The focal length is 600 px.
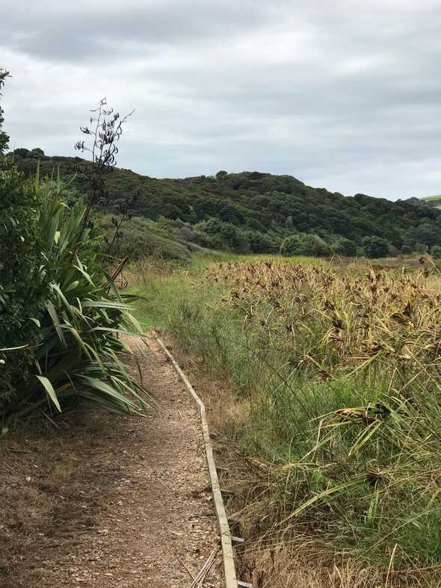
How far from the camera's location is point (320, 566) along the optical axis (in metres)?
3.30

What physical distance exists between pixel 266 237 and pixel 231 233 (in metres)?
2.74

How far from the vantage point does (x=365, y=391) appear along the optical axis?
177 inches

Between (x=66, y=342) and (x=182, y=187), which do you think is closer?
(x=66, y=342)

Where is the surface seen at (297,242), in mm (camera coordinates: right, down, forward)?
(3204, -2136, 24844)

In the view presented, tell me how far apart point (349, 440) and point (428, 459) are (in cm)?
93

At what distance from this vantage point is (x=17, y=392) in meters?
5.11

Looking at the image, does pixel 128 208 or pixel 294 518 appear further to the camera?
pixel 128 208

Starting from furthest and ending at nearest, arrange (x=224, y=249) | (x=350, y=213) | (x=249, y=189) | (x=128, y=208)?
(x=249, y=189) → (x=350, y=213) → (x=224, y=249) → (x=128, y=208)

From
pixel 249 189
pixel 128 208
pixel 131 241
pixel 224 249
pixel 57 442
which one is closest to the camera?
pixel 57 442

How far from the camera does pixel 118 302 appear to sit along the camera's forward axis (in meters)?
6.43

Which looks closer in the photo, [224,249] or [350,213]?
[224,249]

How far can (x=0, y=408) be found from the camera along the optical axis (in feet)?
16.2

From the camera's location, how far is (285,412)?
4.71m

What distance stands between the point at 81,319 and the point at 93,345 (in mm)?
266

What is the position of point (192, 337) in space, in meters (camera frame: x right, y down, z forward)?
(-0.41, 0.63, 8.74)

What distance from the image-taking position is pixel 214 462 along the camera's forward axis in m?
4.69

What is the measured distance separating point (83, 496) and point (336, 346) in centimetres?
267

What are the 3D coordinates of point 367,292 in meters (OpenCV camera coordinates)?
(1.64, -0.02, 6.72)

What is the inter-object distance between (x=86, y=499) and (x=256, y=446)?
4.23ft

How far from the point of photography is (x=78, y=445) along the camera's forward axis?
16.2ft

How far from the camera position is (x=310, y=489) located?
3736 millimetres

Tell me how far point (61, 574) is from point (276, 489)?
1.39m
